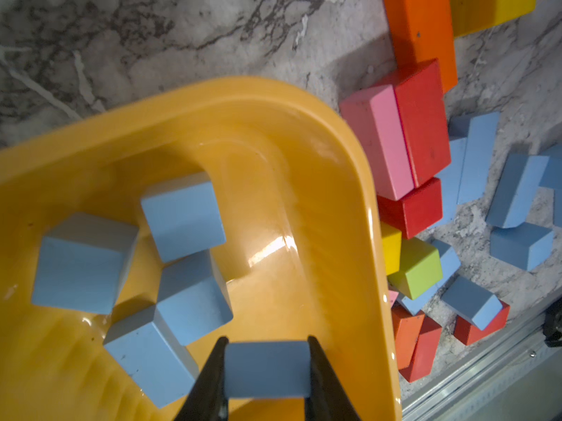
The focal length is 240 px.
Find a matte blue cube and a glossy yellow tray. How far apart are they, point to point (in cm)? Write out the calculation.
Matte blue cube: pixel (265, 372), depth: about 7.3 cm
Glossy yellow tray: pixel (366, 189), depth: about 8.5 cm
Offset in the image plane: about 6.5 cm
Depth offset = 8.5 - 7.3 = 1.2 cm
Distance = sqrt(offset in the image plane^2 + depth offset^2) = sqrt(6.5^2 + 1.2^2) = 6.6 cm
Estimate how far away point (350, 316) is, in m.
0.143
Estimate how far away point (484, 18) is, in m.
0.126
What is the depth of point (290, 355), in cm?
7.7
